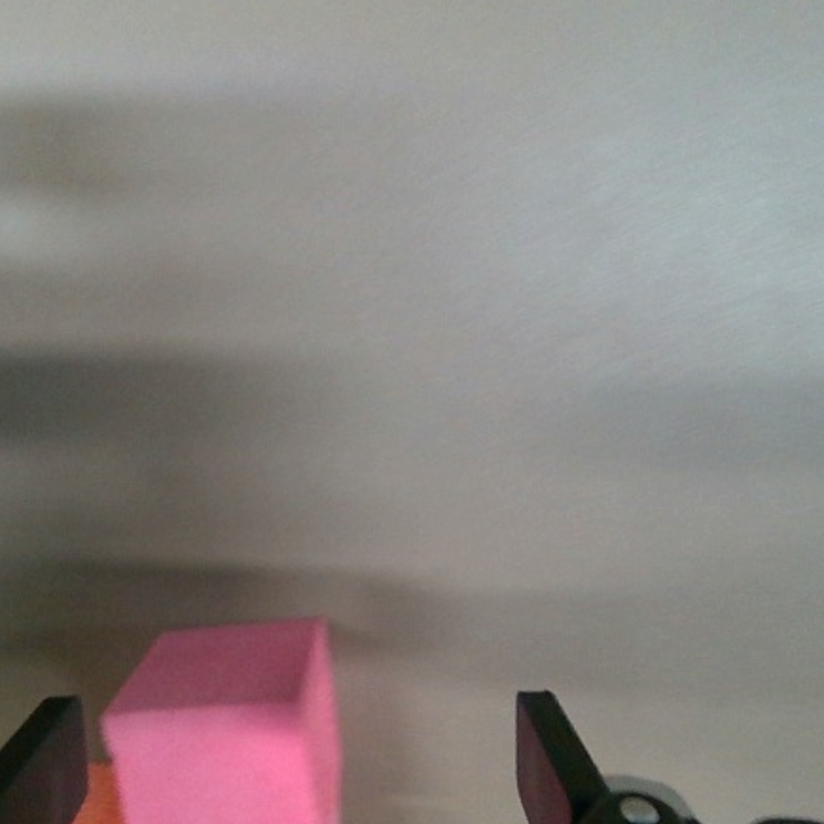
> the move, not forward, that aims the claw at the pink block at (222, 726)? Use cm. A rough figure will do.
left by 2 centimeters, down by 2 centimeters
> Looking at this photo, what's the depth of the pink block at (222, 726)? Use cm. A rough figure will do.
19 centimeters
